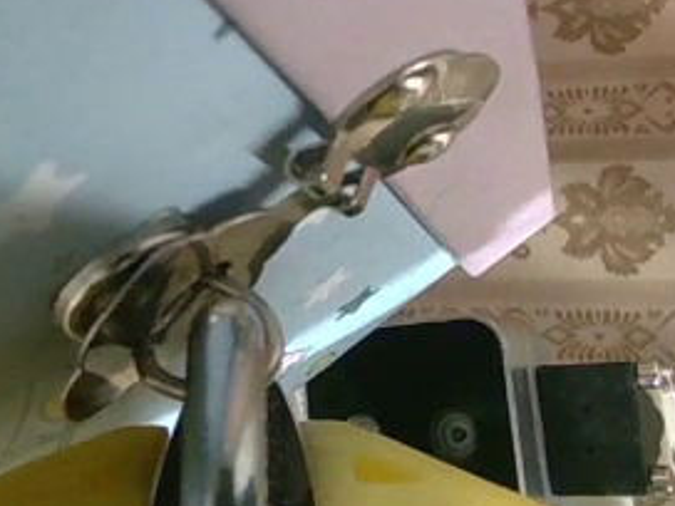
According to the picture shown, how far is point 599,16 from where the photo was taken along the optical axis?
637mm

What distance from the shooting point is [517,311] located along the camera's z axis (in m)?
0.63

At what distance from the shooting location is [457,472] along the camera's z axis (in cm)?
8.5

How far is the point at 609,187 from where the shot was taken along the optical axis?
62.5 centimetres

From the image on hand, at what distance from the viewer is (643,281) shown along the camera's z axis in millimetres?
614

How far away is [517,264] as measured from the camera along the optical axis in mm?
633

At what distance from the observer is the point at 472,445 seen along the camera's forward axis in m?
0.18

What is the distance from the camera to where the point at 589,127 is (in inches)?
24.87

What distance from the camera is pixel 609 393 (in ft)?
0.61
